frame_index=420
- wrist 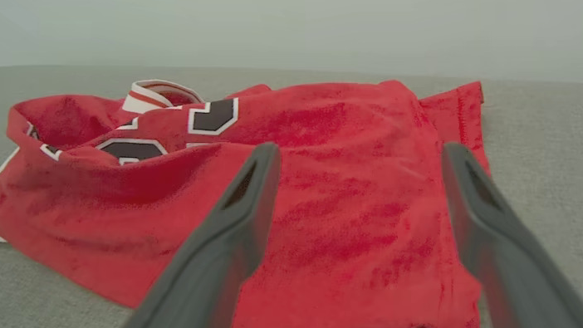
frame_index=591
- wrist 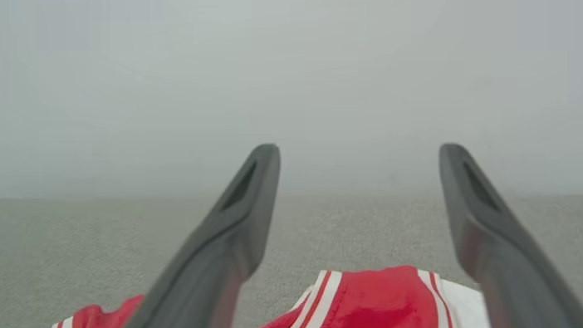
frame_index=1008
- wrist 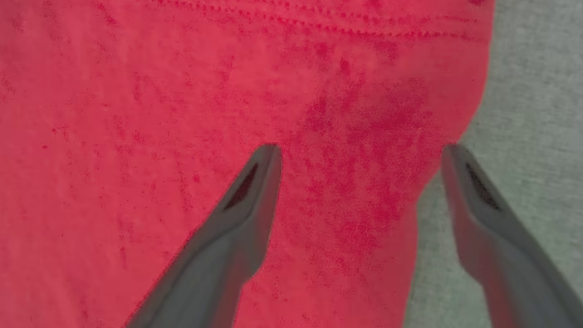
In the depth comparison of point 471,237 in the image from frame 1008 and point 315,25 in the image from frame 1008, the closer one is point 471,237 in the image from frame 1008.
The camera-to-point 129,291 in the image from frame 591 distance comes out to 367 millimeters.
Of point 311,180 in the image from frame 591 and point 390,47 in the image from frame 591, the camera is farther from point 311,180 in the image from frame 591.
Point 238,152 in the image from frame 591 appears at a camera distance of 675 millimeters.
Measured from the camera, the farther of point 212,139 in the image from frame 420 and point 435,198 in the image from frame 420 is point 212,139 in the image from frame 420.
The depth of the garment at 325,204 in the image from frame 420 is 218 millimeters.
